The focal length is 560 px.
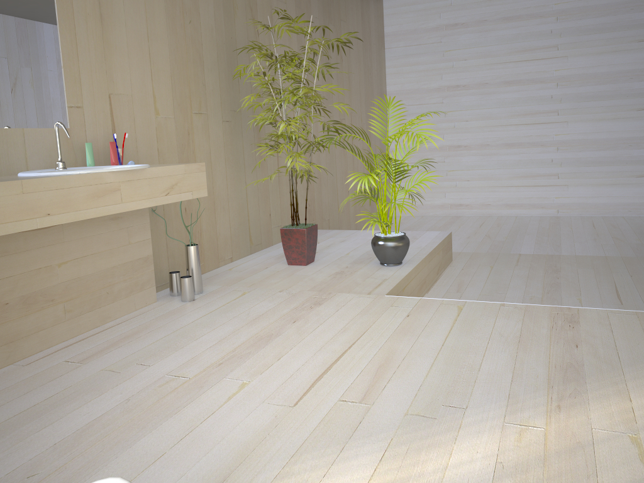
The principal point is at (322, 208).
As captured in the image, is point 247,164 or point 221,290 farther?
point 247,164

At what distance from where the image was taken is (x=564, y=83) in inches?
273

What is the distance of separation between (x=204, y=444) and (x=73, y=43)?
2110 millimetres

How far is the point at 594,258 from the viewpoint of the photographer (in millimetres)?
4755

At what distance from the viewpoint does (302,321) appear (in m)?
2.66

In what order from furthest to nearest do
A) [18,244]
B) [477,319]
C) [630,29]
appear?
[630,29]
[477,319]
[18,244]

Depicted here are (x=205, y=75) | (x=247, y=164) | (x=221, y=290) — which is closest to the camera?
(x=221, y=290)

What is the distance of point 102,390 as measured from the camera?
201 centimetres

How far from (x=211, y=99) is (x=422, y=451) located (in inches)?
116

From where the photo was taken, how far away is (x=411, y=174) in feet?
25.7

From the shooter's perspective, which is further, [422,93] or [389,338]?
[422,93]

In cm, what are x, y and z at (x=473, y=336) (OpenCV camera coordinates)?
(64, 54, 235)

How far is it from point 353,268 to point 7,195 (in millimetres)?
2283

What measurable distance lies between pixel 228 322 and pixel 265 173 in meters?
2.07

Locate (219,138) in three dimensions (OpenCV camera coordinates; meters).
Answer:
(-0.73, -0.50, 3.98)

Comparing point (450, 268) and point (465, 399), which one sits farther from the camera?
point (450, 268)

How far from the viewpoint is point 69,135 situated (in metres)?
2.76

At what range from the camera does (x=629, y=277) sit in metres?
4.09

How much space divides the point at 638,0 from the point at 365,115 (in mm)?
3433

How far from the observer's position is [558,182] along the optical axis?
7.11 meters

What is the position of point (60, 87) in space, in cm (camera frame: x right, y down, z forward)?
(-128, -59, 271)

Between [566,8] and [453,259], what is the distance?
153 inches

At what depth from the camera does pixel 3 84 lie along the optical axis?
7.98 feet
